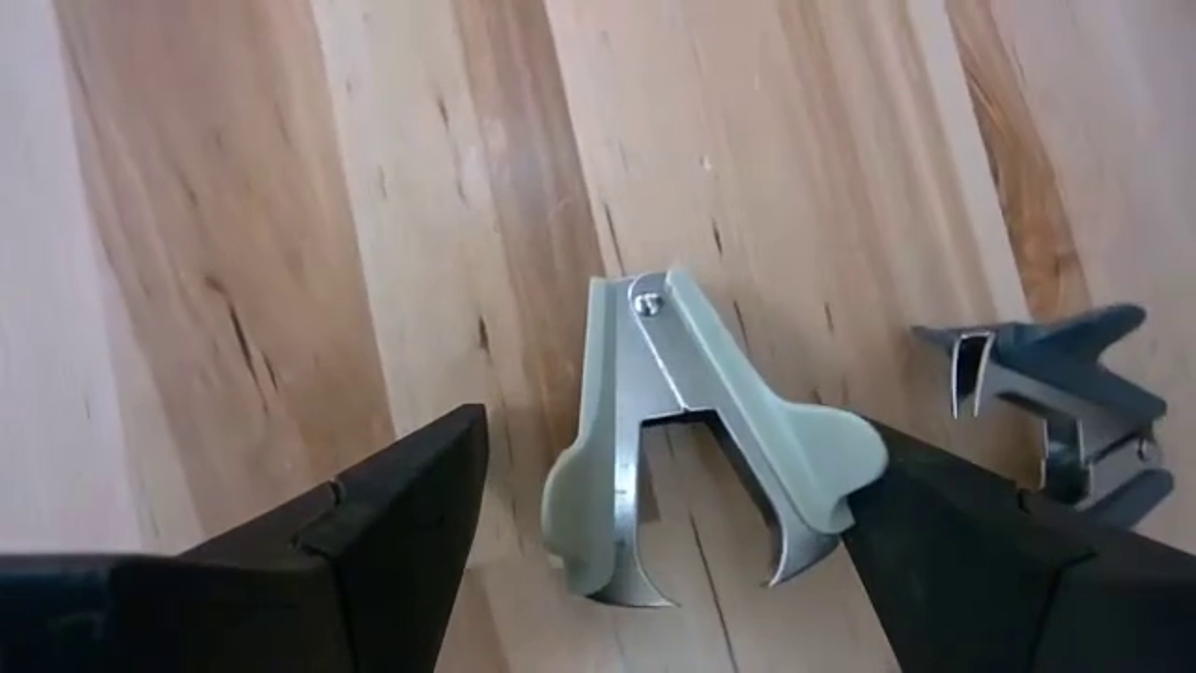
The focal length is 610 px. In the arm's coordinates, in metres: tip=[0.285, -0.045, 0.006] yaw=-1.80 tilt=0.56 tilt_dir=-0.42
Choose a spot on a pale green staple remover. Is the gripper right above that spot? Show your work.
Pale green staple remover: pixel (744, 397)
Spot straight below the gripper: (650, 448)
Gap right in the image: about 0.011 m
Gap up in the image: about 0.008 m
Image right, in the arm's axes = (cos(yaw), sin(yaw)) = (cos(-1.80), sin(-1.80)) = (-0.227, -0.974)
Image up, in the arm's axes = (-sin(yaw), cos(yaw)) = (0.974, -0.227)
Move = gap right * image right + gap up * image up = 0.011 * (-0.227, -0.974) + 0.008 * (0.974, -0.227) = (0.005, -0.013) m
New position = tip + move = (0.285, -0.045) + (0.005, -0.013) = (0.290, -0.058) m
Length of the move = sqrt(0.005^2 + (-0.013)^2) = 0.014 m
Lined up (within 0.02 m)? 0.014 < 0.02, so yes
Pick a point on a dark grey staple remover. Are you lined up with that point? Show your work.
Dark grey staple remover: pixel (1056, 404)
Spot straight below the gripper: (650, 448)
Gap right in the image: about 0.069 m
Gap up in the image: about 0.007 m
Image right, in the arm's axes = (cos(yaw), sin(yaw)) = (cos(-1.80), sin(-1.80)) = (-0.227, -0.974)
Image up, in the arm's axes = (-sin(yaw), cos(yaw)) = (0.974, -0.227)
Move = gap right * image right + gap up * image up = 0.069 * (-0.227, -0.974) + 0.007 * (0.974, -0.227) = (-0.009, -0.069) m
New position = tip + move = (0.285, -0.045) + (-0.009, -0.069) = (0.276, -0.114) m
Length of the move = sqrt((-0.009)^2 + (-0.069)^2) = 0.070 m
Lined up (within 0.02 m)? 0.070 >= 0.02, so no
